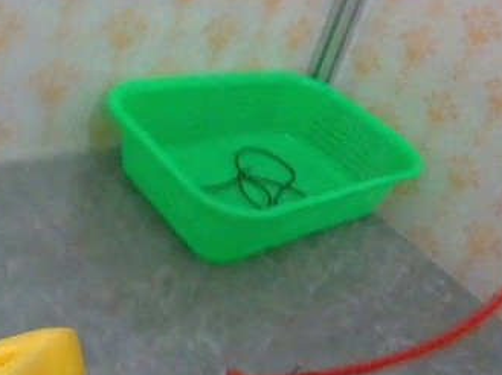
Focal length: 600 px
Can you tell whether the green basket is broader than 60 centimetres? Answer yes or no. No.
